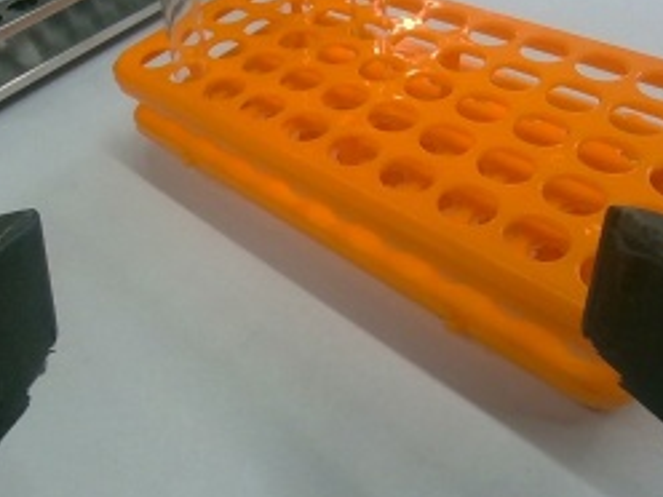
(1) Compared with pixel (175, 321), is pixel (560, 348) farther from the camera?
Solution: No
(2) Camera-to-pixel (78, 148) range? (in m)
Solution: Around 0.292 meters
(3) closer to camera: pixel (453, 118) or pixel (311, 30)?
Solution: Pixel (453, 118)
(4) How much farther from the viewer is pixel (207, 124) than pixel (76, 460)? (in m)
Solution: Around 0.040 meters
(5) Determine the distance from pixel (453, 118) to pixel (311, 30). (in m)
Solution: Around 0.088 meters
